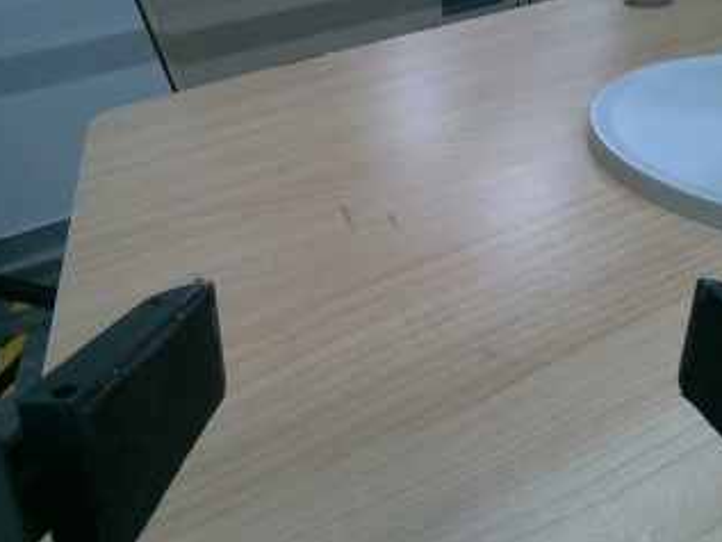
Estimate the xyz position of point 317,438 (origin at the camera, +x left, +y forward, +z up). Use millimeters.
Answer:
(15, 170, -57)

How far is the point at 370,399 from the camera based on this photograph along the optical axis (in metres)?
0.179

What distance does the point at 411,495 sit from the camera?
5.90 inches

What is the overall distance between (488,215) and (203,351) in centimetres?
19.3

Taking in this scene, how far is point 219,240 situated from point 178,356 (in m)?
0.201

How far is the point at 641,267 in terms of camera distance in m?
0.204

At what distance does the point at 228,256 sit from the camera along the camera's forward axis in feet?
0.847

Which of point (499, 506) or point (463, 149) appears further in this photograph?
point (463, 149)

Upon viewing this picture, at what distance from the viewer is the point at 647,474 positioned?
14.1cm

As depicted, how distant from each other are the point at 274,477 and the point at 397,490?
0.041 m

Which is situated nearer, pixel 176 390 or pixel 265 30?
pixel 176 390

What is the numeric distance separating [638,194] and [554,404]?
13.8 centimetres

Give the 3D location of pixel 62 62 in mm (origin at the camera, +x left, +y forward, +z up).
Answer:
(688, 1189, 483)

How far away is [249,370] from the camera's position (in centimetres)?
19.9

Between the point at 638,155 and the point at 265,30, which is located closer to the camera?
the point at 638,155

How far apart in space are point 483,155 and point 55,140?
130.5 cm

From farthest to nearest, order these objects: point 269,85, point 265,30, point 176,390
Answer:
point 265,30 → point 269,85 → point 176,390

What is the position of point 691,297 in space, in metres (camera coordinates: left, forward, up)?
(-0.132, 0.188, -0.011)

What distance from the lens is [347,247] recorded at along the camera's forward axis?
24.9cm

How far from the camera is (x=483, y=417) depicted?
0.165 meters

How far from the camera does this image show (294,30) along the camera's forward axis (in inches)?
53.30

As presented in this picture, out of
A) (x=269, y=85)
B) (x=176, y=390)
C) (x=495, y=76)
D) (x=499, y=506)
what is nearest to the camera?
(x=176, y=390)

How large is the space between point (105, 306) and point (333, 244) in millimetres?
112
